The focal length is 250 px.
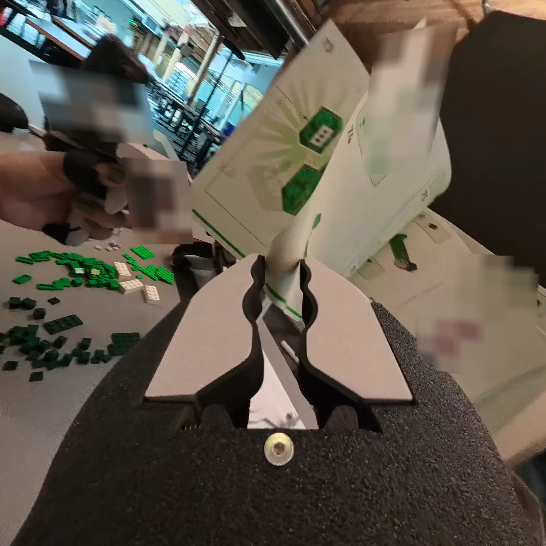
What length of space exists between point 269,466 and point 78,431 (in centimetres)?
4.4

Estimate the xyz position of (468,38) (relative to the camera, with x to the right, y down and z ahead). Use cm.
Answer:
(25.3, -30.3, 31.7)

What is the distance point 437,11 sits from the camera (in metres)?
2.641

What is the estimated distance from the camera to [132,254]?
1.560ft

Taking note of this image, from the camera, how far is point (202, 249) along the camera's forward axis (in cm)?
50.2

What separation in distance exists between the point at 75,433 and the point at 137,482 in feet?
0.073

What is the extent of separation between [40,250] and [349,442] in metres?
0.467

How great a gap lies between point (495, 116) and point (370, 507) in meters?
0.392

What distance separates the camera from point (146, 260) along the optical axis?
485mm

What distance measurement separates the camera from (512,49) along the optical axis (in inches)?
11.40

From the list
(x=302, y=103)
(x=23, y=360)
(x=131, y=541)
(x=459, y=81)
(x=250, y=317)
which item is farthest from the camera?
(x=459, y=81)

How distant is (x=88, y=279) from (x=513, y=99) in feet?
1.903

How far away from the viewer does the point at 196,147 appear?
16.565ft

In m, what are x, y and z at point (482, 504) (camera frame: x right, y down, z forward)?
(0.038, 0.042, 0.044)

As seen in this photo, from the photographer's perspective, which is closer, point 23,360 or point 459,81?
point 23,360

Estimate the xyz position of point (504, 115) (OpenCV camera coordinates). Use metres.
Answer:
(0.256, -0.174, 0.269)

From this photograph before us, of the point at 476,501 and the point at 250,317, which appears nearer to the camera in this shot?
the point at 476,501

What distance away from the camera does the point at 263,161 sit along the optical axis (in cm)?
20.1

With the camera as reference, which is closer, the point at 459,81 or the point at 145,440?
the point at 145,440

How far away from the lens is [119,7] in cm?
446.6

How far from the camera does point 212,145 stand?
482.8 centimetres

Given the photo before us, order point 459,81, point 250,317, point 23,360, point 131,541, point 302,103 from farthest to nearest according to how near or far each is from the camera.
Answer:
point 459,81
point 23,360
point 302,103
point 250,317
point 131,541
